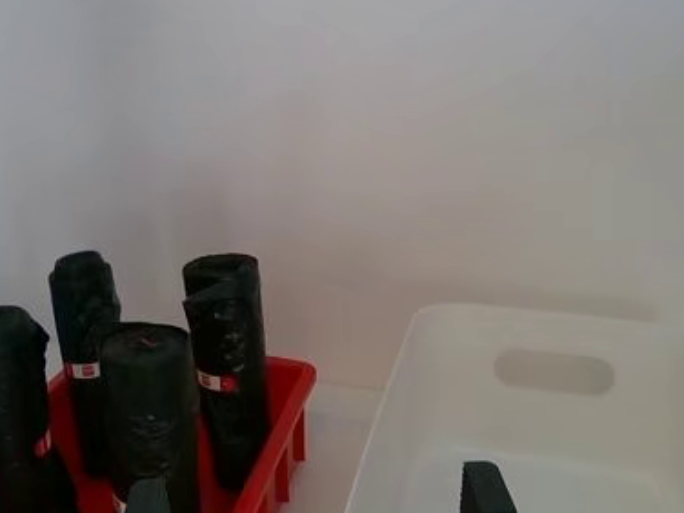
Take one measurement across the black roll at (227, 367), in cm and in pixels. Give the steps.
Actual size ≈ 15.8 cm
Edge pixels: (218, 254), (238, 488)
Apparent size = √((238 - 218)² + (488 - 254)²) = 235 px
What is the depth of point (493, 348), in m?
0.498
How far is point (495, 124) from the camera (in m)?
0.506
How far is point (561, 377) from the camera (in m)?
0.493
